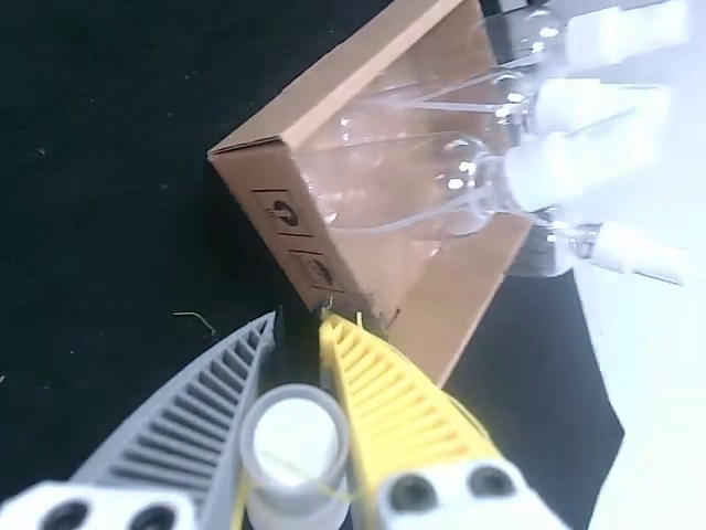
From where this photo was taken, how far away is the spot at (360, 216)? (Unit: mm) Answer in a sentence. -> The estimated depth of the spot at (360, 216) from the camera is 278 mm.
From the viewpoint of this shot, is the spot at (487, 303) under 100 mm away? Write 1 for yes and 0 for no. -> 0
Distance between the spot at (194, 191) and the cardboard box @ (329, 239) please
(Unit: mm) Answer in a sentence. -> The segment joining the spot at (194, 191) and the cardboard box @ (329, 239) has a length of 61 mm.
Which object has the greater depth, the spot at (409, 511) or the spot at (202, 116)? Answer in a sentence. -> Between the spot at (409, 511) and the spot at (202, 116), the one lying at greater depth is the spot at (202, 116).
